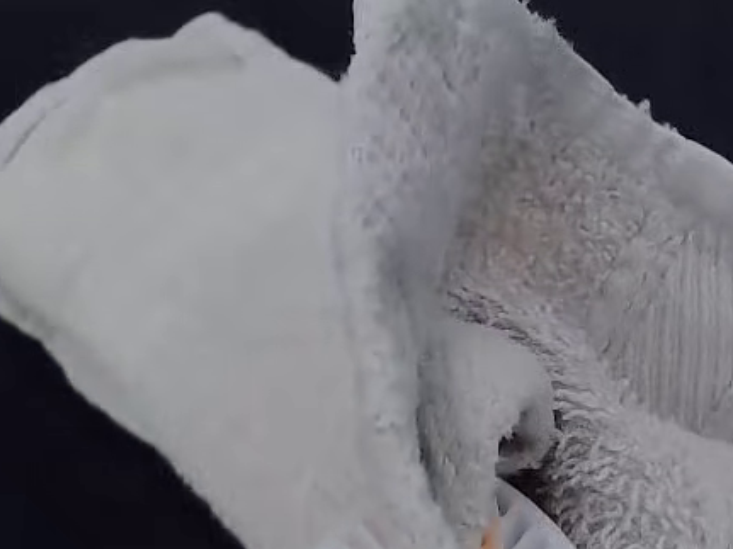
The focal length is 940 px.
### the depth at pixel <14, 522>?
Approximately 24.0 centimetres.

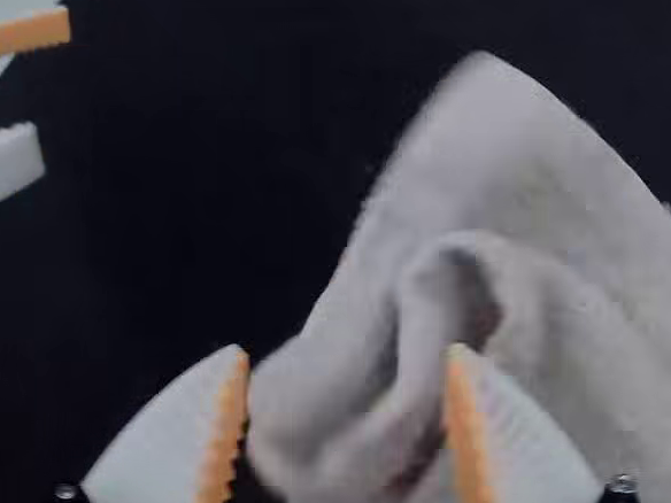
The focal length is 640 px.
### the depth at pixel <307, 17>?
Approximately 25.8 centimetres.

